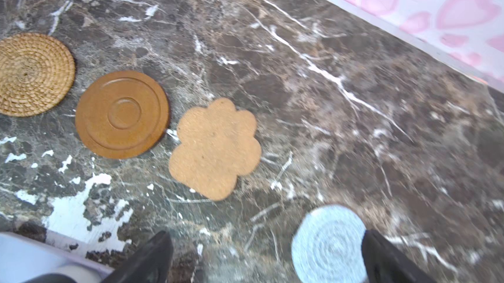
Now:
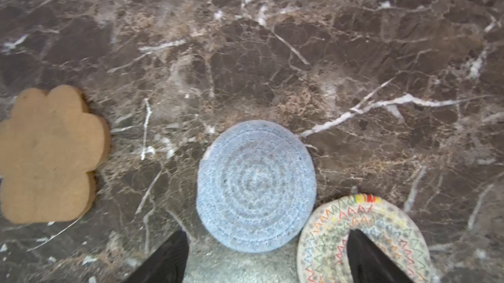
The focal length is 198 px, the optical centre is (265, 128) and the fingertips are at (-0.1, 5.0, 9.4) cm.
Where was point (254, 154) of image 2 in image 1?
[341, 230]
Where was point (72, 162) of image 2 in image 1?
[231, 162]
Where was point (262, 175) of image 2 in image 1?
[340, 247]
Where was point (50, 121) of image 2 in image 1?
[230, 128]
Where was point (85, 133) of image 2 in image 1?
[248, 150]
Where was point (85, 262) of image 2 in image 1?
[202, 231]
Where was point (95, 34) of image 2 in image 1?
[280, 92]
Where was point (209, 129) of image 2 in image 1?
[319, 196]
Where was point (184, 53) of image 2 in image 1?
[326, 140]
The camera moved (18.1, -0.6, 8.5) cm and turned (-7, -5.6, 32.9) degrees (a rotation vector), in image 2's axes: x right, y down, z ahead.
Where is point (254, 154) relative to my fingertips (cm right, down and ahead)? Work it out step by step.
In image 1: (341, 230)
Lens distortion: small
Without the rotation = (341, 230) rotated by (7, 5.6, -32.9) degrees = (398, 144)
Shift in x = 398 - 254 = 144 px
Pixels from centre = 398 - 265 = 133 px
Depth = (focal length * move right - pixels from centre * move ahead) / shift = (198 * 18.1 - 133 * 8.5) / 144 = (3583.8 - 1130.5) / 144 = 2453.3 / 144 = 17.0 cm
Right of the camera = (x - centre x) * depth / focal length = (254 - 265) * 17.0 / 198 = -0.9 cm
Down from the camera = (y - centre y) * depth / focal length = (154 - 128) * 17.0 / 198 = 2.2 cm
From the fingertips = (right, down, depth) - fingertips = (-0.9, 2.2, 17.0) - (-0.1, 5.0, 9.4) = (-0.8, -2.8, 7.6) cm
Would the fingertips close on that exact spot? no
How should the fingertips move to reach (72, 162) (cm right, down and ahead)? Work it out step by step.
In image 1: (231, 162)
Lens distortion: small
Without the rotation = (231, 162) rotated by (7, 5.6, -32.9) degrees = (267, 146)
Shift in x = 267 - 72 = 195 px
Pixels from centre = 267 - 265 = 2 px
Depth = (focal length * move right - pixels from centre * move ahead) / shift = (198 * 18.1 - 2 * 8.5) / 195 = (3583.8 - 17) / 195 = 3566.8 / 195 = 18.3 cm
Right of the camera ≈ -18.0 cm
Down from the camera ≈ 3.0 cm
From the fingertips = (right, down, depth) - fingertips = (-18.0, 3.0, 18.3) - (-0.1, 5.0, 9.4) = (-17.9, -2.0, 8.9) cm
Would the fingertips close on that exact spot? no
